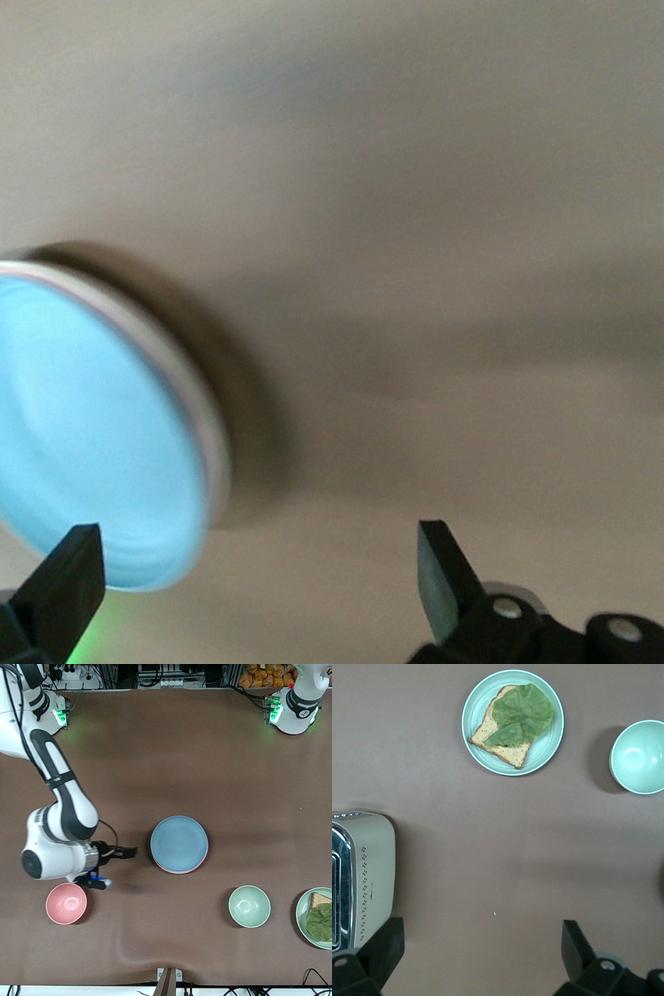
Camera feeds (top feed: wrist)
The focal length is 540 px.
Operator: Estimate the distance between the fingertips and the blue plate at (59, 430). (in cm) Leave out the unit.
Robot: 21.3
